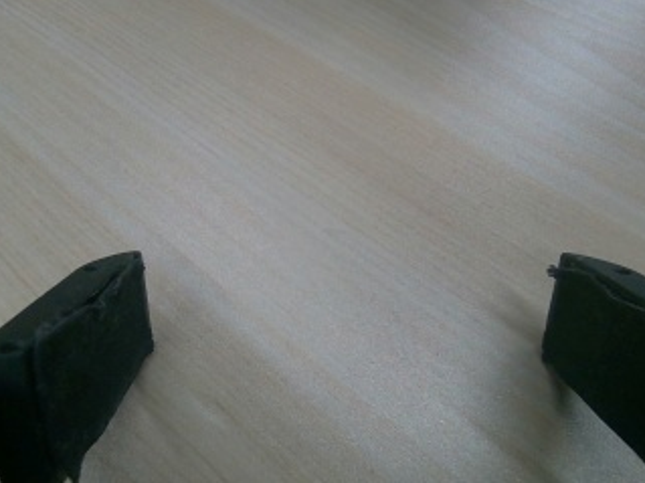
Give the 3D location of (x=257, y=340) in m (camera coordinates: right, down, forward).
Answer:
(-0.015, 0.022, 0.099)

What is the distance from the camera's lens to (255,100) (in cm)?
13.3

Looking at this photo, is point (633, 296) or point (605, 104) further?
point (605, 104)

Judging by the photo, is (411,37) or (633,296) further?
(411,37)

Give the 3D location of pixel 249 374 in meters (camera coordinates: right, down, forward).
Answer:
(-0.016, 0.029, 0.096)

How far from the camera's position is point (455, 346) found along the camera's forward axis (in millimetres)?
101

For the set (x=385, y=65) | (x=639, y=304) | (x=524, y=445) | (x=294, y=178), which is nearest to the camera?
(x=639, y=304)

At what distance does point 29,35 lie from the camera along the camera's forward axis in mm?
143

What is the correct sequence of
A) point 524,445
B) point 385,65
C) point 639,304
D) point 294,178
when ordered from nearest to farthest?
point 639,304, point 524,445, point 294,178, point 385,65

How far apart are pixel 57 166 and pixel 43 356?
8.5 cm

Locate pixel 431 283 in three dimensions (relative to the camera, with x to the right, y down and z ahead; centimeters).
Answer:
(2.6, 1.0, 10.7)

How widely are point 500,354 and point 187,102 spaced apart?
110 mm

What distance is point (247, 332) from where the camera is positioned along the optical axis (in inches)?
3.94

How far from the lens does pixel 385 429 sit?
0.302 ft

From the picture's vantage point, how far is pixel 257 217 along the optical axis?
0.374 feet

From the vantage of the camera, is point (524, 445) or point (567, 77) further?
point (567, 77)

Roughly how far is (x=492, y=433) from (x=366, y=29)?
12.7cm

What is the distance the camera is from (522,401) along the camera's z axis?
0.096 metres

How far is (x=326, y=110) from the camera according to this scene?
0.132m

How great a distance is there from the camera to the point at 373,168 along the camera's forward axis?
0.402 feet

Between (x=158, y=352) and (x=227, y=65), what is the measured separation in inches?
3.62

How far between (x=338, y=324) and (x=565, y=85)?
10.6 cm
